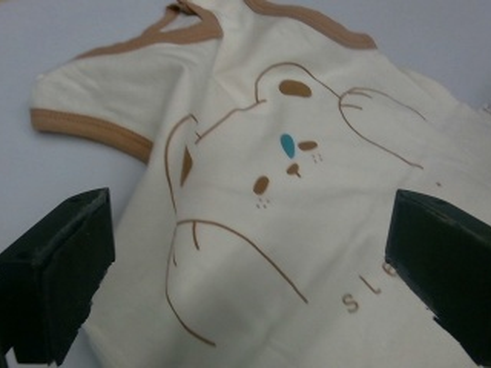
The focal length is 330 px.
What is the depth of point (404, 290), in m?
0.160
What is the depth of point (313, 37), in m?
0.264
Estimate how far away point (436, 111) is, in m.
0.231
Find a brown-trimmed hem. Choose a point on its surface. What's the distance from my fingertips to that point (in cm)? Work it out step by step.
Where the fingertips would meet: pixel (249, 206), depth ≈ 11.4 cm
Brown-trimmed hem: pixel (49, 120), depth ≈ 18.6 cm
Forward = object depth − fingertip depth = 18.6 − 11.4 = 7.2 cm
Right of the fingertips ≈ -10.6 cm
Down from the fingertips ≈ -4.3 cm
Distance = √(forward² + right² + down²) = √(7.2² + (-10.6)² + (-4.3)²) = 13.5 cm
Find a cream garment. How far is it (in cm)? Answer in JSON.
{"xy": [281, 128], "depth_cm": 20.7}
